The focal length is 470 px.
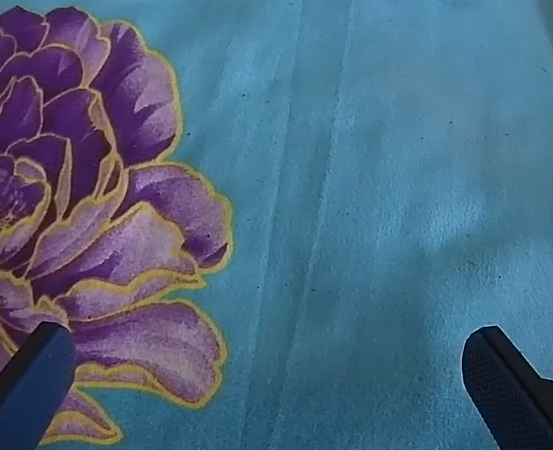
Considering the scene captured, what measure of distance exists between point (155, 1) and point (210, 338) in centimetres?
13.1

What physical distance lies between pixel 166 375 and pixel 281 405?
34 millimetres

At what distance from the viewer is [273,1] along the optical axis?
17.0 cm

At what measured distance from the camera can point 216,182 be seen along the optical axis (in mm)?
146

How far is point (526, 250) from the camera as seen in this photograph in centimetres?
14.0

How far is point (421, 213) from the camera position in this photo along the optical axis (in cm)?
14.4

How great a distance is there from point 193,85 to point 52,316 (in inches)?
3.58

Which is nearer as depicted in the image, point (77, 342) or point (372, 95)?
point (77, 342)

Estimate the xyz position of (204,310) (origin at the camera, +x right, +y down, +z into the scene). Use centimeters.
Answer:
(-2.1, 2.5, 13.6)

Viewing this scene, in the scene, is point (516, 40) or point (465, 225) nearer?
point (465, 225)

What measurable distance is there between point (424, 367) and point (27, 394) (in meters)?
0.106

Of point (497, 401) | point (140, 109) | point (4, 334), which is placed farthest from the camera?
point (140, 109)

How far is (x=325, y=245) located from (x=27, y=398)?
94mm

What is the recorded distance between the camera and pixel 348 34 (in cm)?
16.4

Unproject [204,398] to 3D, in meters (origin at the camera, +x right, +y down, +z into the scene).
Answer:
(-0.020, 0.050, 0.128)

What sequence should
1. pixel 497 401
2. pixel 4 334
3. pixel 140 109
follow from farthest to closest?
pixel 140 109, pixel 4 334, pixel 497 401

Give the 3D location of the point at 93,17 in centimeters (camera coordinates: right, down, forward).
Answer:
(-7.5, -8.3, 16.6)

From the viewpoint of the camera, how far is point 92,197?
14.4 cm

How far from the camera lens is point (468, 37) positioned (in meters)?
0.165

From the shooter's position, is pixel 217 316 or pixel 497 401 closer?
pixel 497 401

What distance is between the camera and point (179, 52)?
0.160 m

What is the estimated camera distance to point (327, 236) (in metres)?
0.142

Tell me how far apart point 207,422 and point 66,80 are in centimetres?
12.9
